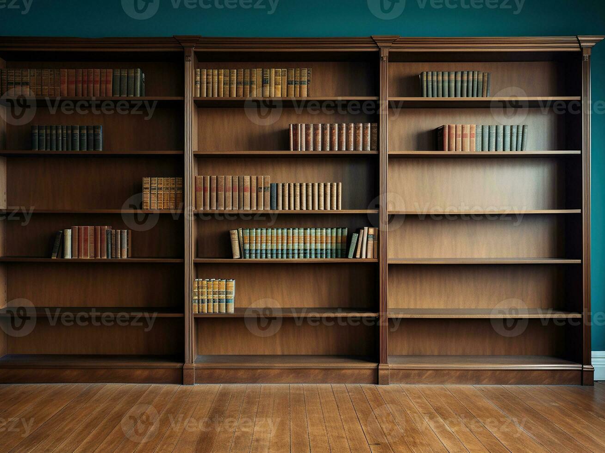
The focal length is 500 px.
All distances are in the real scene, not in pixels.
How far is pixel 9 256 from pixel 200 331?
1.59 metres

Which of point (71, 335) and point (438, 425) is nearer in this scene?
point (438, 425)

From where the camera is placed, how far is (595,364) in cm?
389

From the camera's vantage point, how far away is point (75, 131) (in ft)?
12.0

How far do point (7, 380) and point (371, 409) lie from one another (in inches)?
104

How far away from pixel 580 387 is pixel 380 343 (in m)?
1.46

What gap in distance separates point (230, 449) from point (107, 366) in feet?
5.00

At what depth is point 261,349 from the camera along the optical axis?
3955 mm

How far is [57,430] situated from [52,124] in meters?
2.31

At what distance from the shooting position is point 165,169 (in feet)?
12.8

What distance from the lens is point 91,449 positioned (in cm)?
260

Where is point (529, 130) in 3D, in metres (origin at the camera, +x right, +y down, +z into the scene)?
(1.76, -0.75, 3.94)

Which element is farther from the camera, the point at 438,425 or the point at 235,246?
the point at 235,246

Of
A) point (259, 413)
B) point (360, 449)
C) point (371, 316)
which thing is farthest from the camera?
point (371, 316)

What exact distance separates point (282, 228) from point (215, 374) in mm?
1185

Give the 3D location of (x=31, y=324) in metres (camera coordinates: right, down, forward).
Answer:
(-2.12, 0.77, 3.92)

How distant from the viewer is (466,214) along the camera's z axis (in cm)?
381

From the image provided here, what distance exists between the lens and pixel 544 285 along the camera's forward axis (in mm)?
3973

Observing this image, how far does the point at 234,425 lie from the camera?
2.91 m

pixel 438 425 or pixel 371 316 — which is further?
pixel 371 316

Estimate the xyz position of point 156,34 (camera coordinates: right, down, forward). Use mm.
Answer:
(-1131, -1491, 3896)

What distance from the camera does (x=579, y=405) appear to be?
3.29 metres

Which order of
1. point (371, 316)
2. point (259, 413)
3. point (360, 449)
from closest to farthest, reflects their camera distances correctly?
point (360, 449) → point (259, 413) → point (371, 316)
